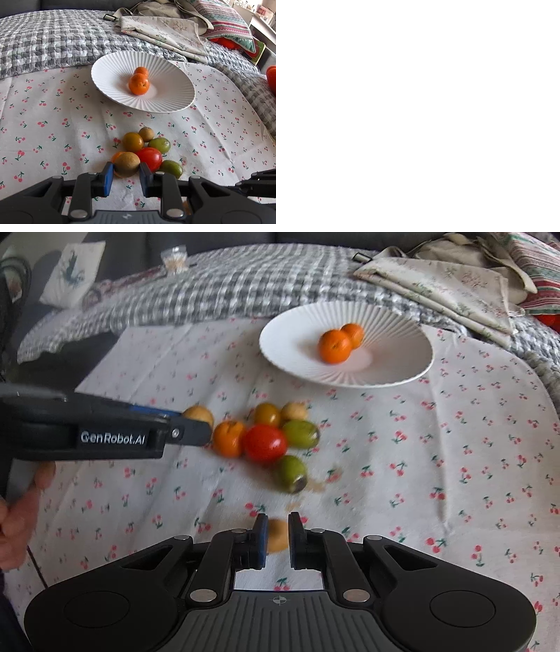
The distance between the lens and the spot at (x=147, y=133) is twenty-five centimetres.
Relative to the camera, the cherry-print cloth at pixel (x=30, y=123) sits at a depth of twenty-three centimetres.
Of the two, the brown round fruit at pixel (x=127, y=164) and the spot at (x=138, y=15), the farther is the spot at (x=138, y=15).
